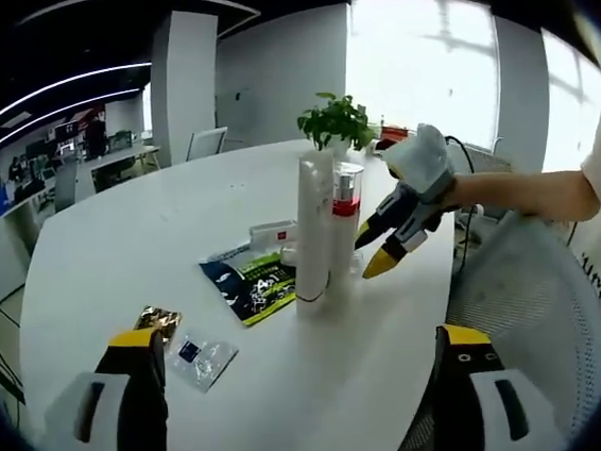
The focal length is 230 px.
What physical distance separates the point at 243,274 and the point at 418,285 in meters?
0.262

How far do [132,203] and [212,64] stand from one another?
2826 mm

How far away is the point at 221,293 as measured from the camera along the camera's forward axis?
0.915ft

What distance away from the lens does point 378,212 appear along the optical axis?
31.6cm

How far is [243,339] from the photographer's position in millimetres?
221

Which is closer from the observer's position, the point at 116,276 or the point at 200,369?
the point at 200,369

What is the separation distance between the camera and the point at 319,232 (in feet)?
0.652

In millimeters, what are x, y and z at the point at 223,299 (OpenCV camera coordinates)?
(-101, 97, 273)

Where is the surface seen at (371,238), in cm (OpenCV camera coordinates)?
(10.4, 1.9, 32.0)

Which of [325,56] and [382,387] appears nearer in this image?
[382,387]

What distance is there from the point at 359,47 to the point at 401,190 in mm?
2625

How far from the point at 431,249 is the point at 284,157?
0.829 metres

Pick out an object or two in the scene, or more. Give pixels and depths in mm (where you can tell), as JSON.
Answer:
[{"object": "dark packet", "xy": [251, 284], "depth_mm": 295}, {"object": "small clear packet", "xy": [202, 358]}, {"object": "plain white bottle", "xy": [314, 229], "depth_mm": 194}]

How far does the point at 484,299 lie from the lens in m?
0.213

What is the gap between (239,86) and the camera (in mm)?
2869

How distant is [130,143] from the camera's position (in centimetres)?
282.2

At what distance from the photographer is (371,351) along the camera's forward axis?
20.9 cm

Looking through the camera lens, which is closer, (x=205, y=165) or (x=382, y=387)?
(x=382, y=387)
